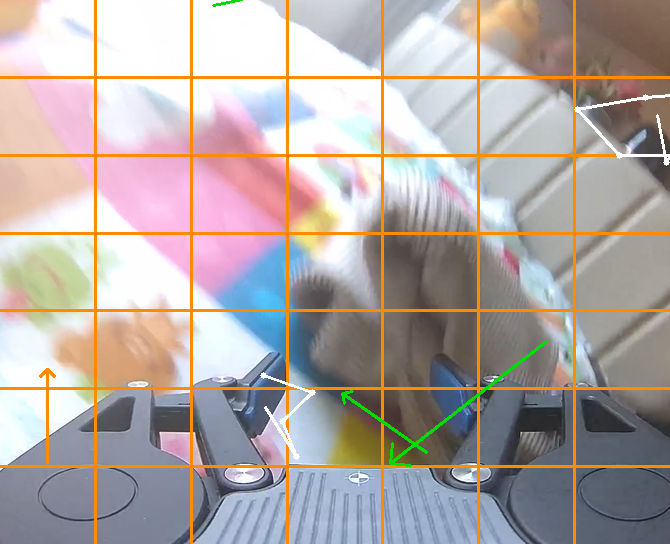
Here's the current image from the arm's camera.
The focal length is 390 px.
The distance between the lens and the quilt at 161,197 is 21.8 centimeters.
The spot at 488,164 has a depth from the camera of 86.0 centimeters.
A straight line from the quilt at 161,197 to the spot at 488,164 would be 83.0 centimeters long.
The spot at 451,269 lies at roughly 15.2 centimeters from the camera.
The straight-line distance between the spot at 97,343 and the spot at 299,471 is 11.9 centimeters.
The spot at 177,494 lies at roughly 5.5 centimeters from the camera.
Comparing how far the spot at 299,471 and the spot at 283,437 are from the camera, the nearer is the spot at 299,471.
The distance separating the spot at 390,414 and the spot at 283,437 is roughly 7.5 centimeters.
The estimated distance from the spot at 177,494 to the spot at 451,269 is 12.9 centimeters.
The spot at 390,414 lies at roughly 21.0 centimeters from the camera.
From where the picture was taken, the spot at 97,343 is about 13.6 centimeters away.
